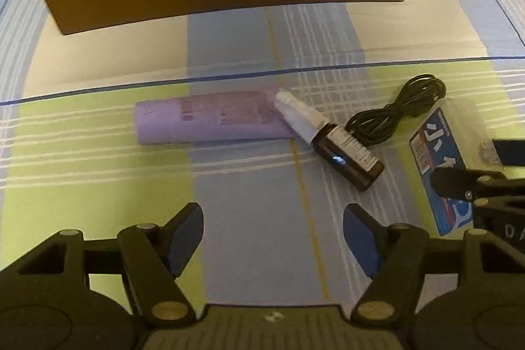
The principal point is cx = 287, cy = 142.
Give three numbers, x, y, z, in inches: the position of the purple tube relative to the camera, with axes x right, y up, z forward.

(-1.0, 0.2, 9.1)

